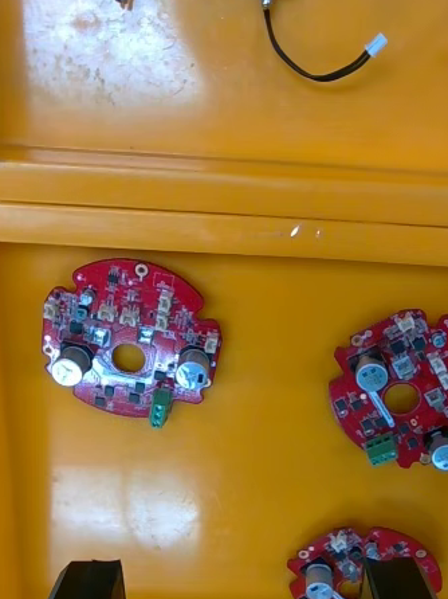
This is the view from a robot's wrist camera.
The circuit board at pixel (331, 571) is at a depth of 0.311 m.
In this photo, of point (14, 442) and point (129, 278), the one closer to the camera is point (129, 278).
Point (219, 208) appears at a camera distance of 0.203 m.
The estimated depth of point (79, 207) from the camera is 0.204 m.
Of point (50, 489) and point (419, 137), the more remote from the camera is point (50, 489).
